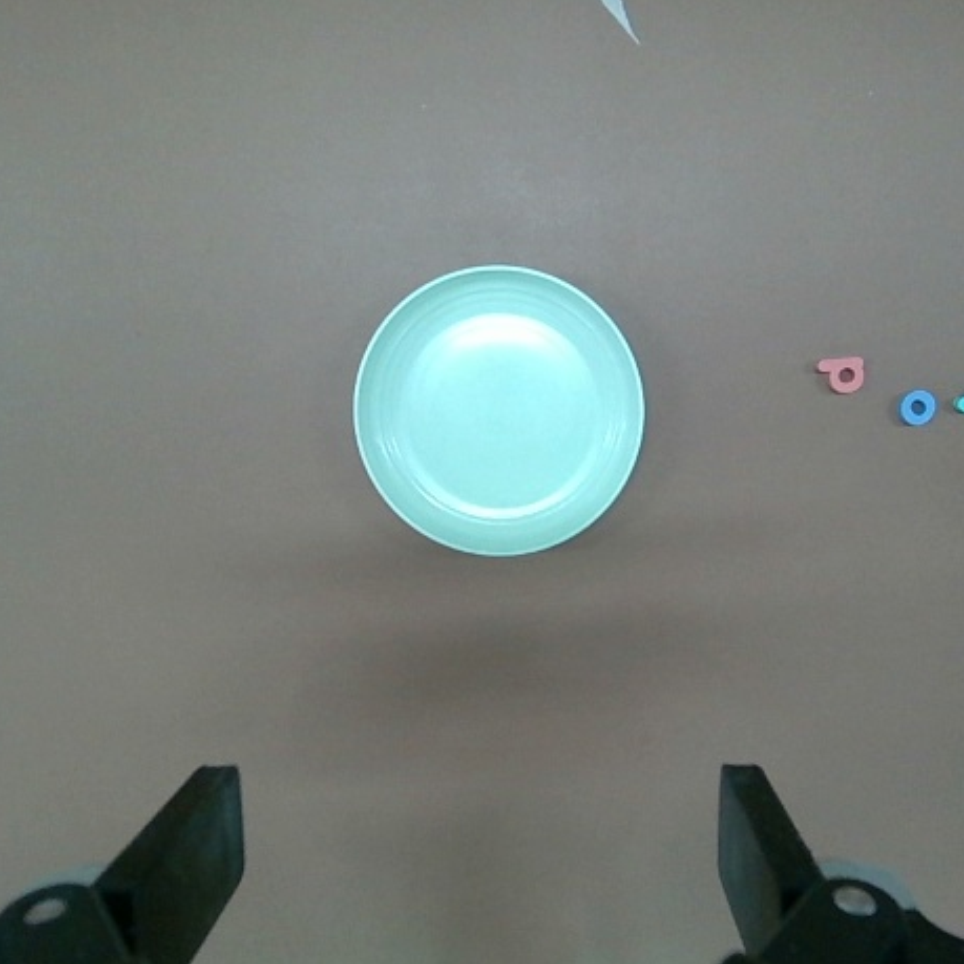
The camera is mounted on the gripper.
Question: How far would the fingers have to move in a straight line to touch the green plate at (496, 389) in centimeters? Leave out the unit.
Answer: 42.6

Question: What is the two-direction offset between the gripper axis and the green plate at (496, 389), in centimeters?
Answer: 1.6 to the left, then 8.8 up

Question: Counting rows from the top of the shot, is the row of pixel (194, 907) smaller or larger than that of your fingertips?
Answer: larger

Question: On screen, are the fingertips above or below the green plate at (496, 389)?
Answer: below

